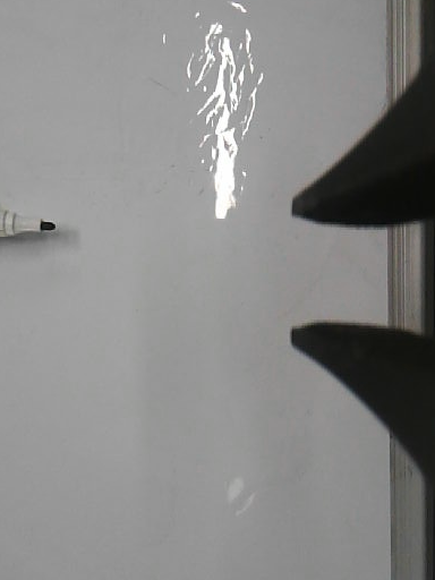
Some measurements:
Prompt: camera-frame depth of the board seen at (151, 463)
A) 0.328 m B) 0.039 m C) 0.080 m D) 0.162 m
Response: A

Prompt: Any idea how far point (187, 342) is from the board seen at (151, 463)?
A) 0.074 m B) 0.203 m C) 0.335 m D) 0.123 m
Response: A

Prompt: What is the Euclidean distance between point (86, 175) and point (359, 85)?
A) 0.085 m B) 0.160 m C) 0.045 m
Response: B

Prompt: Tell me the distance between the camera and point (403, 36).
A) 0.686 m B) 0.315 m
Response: B

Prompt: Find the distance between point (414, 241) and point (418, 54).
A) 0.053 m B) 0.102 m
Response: B

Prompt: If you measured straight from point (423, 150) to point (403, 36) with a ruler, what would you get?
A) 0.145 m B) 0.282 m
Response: B

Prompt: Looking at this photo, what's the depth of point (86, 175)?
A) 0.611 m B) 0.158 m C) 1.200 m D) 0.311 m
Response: D

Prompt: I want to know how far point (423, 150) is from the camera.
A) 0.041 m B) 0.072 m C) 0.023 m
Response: B

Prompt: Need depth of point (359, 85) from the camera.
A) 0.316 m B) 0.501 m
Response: A

